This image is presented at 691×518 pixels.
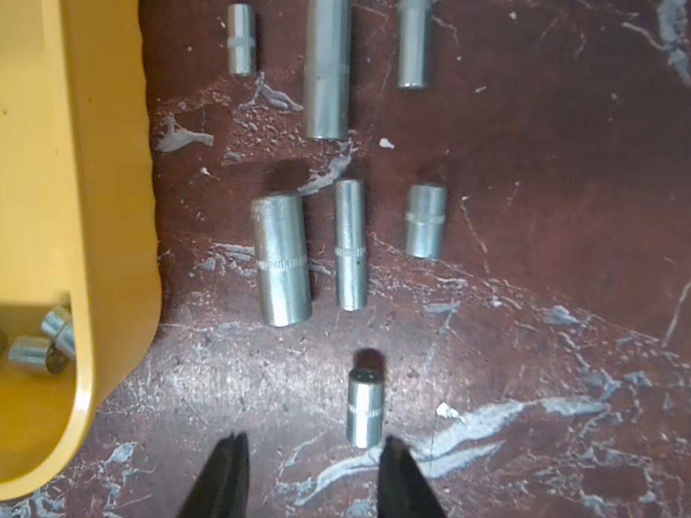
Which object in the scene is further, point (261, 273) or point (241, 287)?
point (241, 287)

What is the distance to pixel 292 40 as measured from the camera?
0.174 meters

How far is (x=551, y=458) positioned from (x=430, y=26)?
0.159 metres

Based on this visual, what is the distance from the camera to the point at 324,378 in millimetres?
205

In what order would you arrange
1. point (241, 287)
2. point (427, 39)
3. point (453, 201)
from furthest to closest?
point (241, 287), point (453, 201), point (427, 39)

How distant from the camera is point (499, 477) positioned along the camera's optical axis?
0.667ft

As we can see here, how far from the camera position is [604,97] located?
16.5 cm

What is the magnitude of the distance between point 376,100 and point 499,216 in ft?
0.200

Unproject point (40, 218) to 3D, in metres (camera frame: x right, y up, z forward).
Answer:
(-0.139, 0.017, 0.202)

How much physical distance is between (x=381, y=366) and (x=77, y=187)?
0.130 meters

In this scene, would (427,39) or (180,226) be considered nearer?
(427,39)

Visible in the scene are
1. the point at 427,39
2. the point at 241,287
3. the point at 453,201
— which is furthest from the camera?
the point at 241,287

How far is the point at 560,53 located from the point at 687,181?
59 mm

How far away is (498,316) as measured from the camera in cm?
18.8

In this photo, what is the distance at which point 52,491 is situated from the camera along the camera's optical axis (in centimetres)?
23.9

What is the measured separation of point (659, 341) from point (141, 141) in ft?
0.670

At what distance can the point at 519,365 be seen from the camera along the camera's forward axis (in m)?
0.192

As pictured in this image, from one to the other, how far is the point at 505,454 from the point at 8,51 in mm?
261

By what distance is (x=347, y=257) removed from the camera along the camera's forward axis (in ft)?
0.594

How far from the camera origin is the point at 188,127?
18.7 cm

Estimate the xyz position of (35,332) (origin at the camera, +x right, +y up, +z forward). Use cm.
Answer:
(-14.7, -3.2, 21.5)

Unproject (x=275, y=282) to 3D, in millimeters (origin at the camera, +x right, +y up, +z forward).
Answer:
(-27, -7, 178)
